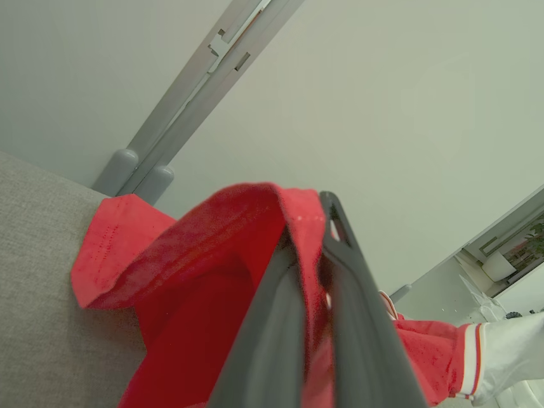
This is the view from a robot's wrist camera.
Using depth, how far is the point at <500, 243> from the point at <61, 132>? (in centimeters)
585 cm
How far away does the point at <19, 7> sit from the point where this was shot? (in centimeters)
40 cm
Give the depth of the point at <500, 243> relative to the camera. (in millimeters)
4680 mm
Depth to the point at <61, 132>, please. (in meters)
0.52 m
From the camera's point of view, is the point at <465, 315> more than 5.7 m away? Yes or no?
no
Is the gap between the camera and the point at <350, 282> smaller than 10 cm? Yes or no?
yes
